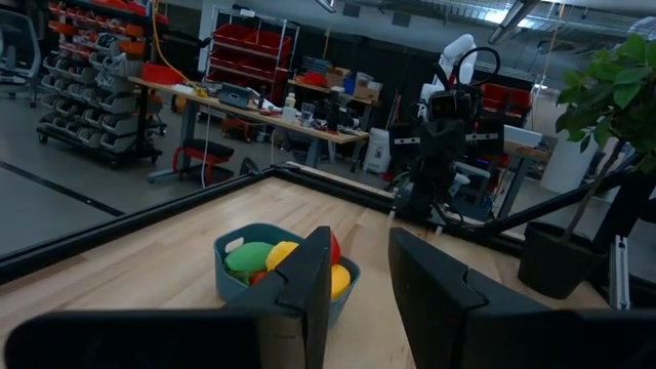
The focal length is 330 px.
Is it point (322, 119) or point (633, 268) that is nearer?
point (633, 268)

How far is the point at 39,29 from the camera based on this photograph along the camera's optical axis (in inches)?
136.02

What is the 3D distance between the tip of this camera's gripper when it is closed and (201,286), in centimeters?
32.8

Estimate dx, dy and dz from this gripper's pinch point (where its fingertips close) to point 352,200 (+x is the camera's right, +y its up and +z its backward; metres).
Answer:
(0.041, -0.012, -0.679)

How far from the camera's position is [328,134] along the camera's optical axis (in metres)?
2.24

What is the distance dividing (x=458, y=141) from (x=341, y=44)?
420.1cm

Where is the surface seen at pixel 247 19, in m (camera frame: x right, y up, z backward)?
(-1.099, 2.212, -4.360)

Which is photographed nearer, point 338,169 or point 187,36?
point 187,36

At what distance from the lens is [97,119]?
2.75m

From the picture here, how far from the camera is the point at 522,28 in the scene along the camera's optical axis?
4.15 m

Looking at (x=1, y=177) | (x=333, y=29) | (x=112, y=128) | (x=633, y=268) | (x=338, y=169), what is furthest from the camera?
(x=333, y=29)

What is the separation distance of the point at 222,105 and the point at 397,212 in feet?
6.32

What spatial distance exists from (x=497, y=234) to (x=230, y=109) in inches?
79.27

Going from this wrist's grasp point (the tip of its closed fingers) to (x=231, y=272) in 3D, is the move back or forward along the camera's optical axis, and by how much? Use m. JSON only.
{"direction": "forward", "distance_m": 0.245}

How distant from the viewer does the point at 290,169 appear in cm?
87.9

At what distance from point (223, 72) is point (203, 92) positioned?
1.91m

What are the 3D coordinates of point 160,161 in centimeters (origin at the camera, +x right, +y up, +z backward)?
(-159.4, 24.2, -309.2)

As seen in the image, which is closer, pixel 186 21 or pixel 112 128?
pixel 112 128

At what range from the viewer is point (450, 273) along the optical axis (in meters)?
0.07

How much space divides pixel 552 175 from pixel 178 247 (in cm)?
384.4

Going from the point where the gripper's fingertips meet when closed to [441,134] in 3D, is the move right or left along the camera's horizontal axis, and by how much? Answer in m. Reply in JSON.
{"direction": "right", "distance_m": 0.168}

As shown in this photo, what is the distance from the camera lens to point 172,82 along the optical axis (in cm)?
265.8

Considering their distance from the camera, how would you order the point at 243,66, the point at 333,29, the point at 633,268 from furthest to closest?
the point at 333,29, the point at 243,66, the point at 633,268

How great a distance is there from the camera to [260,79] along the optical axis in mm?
4166

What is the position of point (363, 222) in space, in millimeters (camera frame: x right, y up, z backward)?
(67, -73, -683)

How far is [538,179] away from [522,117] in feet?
2.32

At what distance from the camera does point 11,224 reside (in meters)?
1.72
